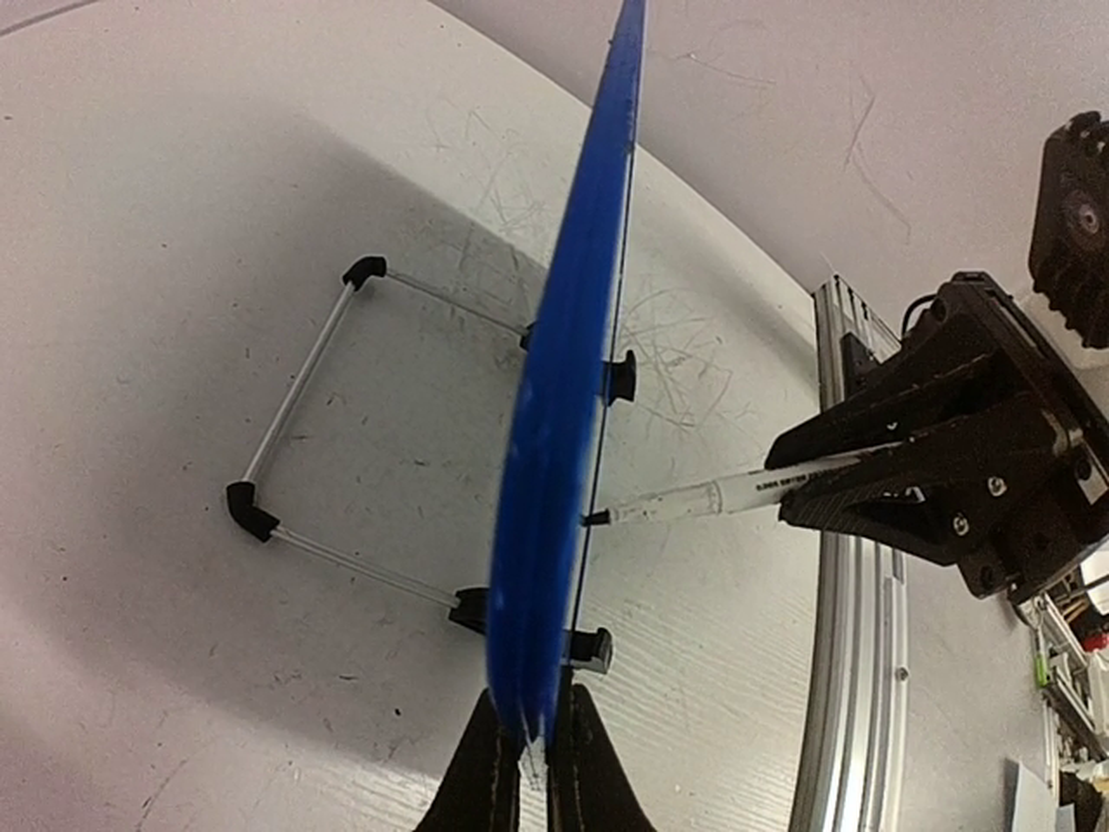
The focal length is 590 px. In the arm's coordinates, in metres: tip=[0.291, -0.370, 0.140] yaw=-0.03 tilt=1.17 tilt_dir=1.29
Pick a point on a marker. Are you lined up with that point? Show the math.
Marker: at (752, 489)
Where the gripper would land if it went straight down: (356, 740)
Gap right in the image ≈ 0.062 m
Gap up in the image ≈ 0.059 m
Image right, in the arm's axes = (cos(yaw), sin(yaw)) = (cos(-0.03), sin(-0.03)) = (1.000, -0.030)
Image up, in the arm's axes = (-sin(yaw), cos(yaw)) = (0.030, 1.000)
Move = gap right × image right + gap up × image up = 0.062 × (1.000, -0.030) + 0.059 × (0.030, 1.000) = (0.064, 0.057) m
Target = tip + move = (0.291, -0.370) + (0.064, 0.057) = (0.355, -0.313) m
Distance to move = √(0.064² + 0.057²) = 0.086 m
Lined up (within 0.02 m)? 0.086 ≥ 0.02, so no
